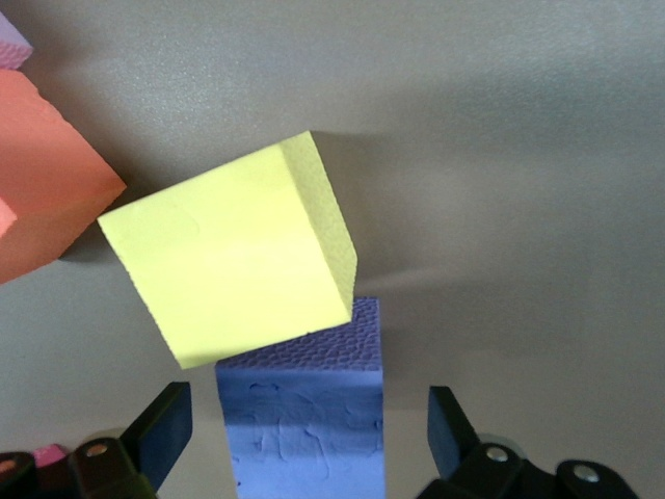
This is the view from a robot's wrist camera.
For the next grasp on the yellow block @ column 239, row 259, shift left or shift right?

Left

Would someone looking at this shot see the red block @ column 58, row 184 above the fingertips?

Yes

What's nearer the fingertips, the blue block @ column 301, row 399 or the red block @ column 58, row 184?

The blue block

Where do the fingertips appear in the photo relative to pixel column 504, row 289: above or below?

Below

